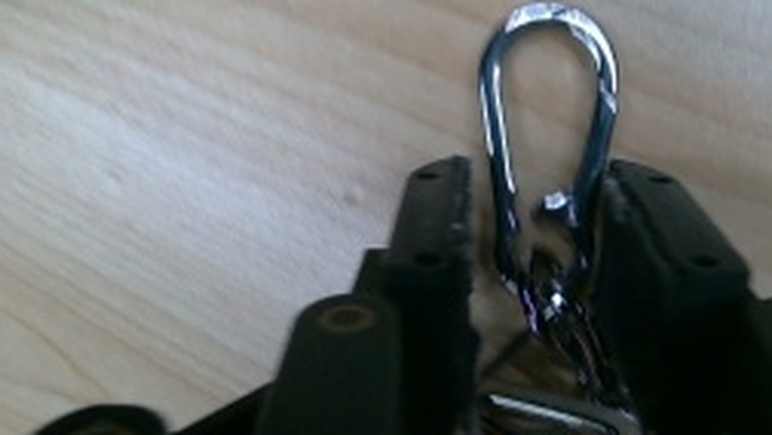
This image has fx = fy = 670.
Query: gripper aperture needed for the silver carabiner clip? Roughly is fine.
Result: around 2 cm
Query: Tell me how far into the scene the silver carabiner clip sits, measured from the camera. Roughly is fine.
Result: around 10 cm
Query: What is the maximum extent of the silver carabiner clip? Roughly is fine.
Result: around 5 cm
